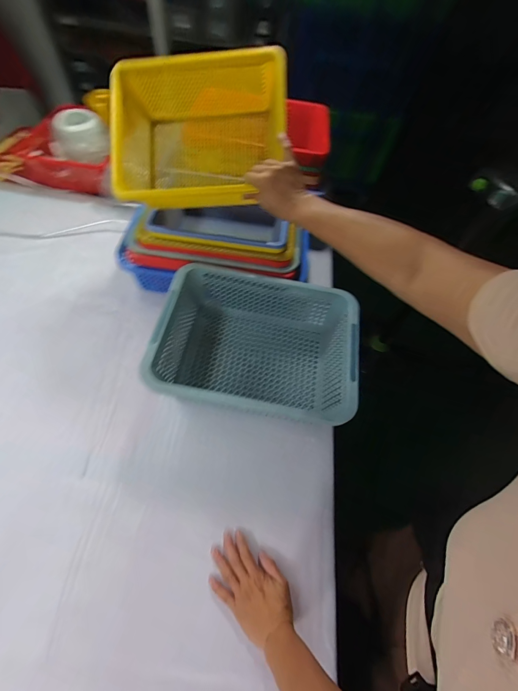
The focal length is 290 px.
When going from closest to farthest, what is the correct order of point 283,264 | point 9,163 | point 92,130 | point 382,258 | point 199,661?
point 382,258 < point 199,661 < point 283,264 < point 92,130 < point 9,163

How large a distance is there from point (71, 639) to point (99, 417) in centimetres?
33.2

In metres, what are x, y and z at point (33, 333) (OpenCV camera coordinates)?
(-0.503, -0.028, 0.654)

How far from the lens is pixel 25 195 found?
0.903m

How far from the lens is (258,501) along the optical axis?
1.797 feet

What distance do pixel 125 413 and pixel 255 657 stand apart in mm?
449

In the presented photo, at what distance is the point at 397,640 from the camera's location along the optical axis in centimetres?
40.0

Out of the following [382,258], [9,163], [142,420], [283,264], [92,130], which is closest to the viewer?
[382,258]

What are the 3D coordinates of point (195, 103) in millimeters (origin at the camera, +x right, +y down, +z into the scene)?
(-136, -519, 628)

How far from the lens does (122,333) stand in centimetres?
69.7

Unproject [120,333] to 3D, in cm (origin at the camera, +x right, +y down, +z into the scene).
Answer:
(-32.8, -2.7, 69.4)

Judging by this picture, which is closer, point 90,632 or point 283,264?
point 90,632

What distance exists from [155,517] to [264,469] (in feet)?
0.698

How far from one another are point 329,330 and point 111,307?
533 millimetres

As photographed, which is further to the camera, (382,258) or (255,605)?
(255,605)

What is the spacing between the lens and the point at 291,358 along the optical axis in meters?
0.681

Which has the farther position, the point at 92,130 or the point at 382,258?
the point at 92,130

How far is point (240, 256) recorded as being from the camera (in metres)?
0.640

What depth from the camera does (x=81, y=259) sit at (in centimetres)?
80.5

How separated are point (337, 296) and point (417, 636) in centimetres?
53.4

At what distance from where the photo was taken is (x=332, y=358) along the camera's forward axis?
0.633 metres

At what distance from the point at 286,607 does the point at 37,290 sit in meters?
0.832

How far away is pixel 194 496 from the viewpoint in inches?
21.44
